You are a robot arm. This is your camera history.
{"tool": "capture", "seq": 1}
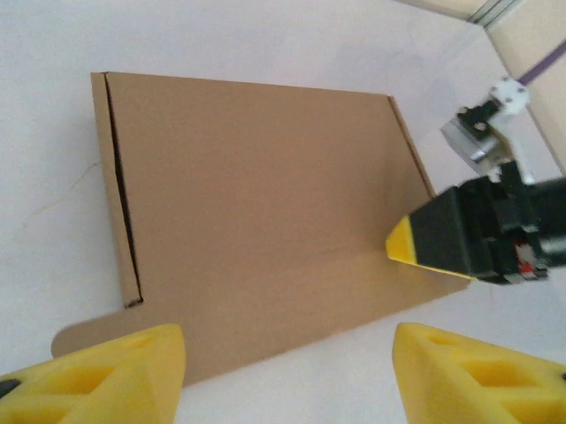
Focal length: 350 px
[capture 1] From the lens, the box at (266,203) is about 250 millimeters away.
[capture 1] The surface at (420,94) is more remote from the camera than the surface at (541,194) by 281 millimeters.
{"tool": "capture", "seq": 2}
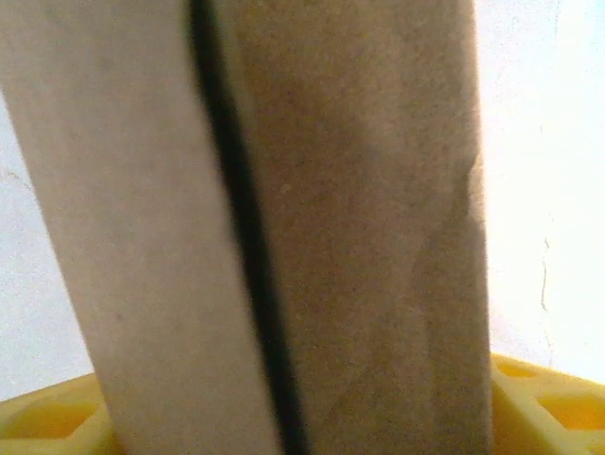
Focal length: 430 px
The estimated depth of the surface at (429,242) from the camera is 50 millimeters.
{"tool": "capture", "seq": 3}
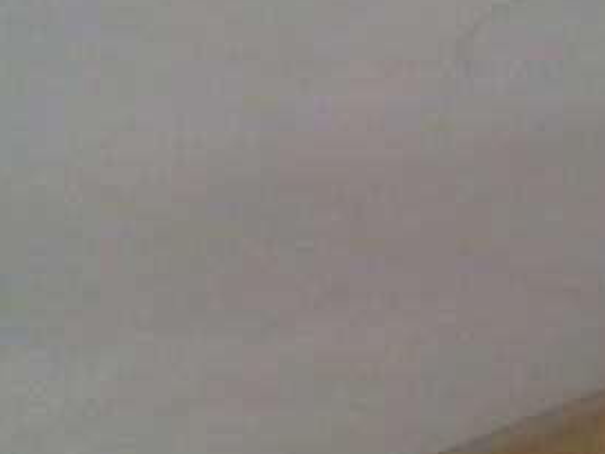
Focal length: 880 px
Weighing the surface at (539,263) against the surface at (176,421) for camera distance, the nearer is the surface at (176,421).
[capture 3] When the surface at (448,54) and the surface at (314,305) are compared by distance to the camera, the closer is the surface at (314,305).
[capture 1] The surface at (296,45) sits 415 millimeters from the camera.
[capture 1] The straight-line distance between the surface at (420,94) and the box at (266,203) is 354 millimeters.
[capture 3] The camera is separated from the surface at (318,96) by 317 millimeters.
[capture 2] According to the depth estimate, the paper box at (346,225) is 47 millimeters from the camera.
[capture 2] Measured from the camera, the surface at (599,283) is 211 millimeters away.
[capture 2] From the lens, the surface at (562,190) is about 199 millimeters away.
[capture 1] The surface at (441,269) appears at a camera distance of 225 millimeters.
